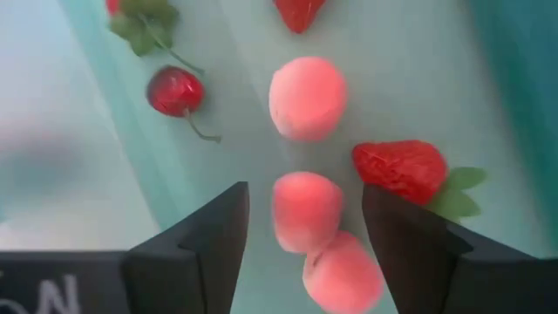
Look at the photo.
Side offset from my fingertips to the red cherry at (175, 87)? Don't use digits.
left: six centimetres
Side offset from my fingertips to the red strawberry at (402, 166)? Don't use digits.
right: four centimetres
Where along the depth axis is the red cherry at (175, 87), counting from the camera? Don't use digits.
twelve centimetres
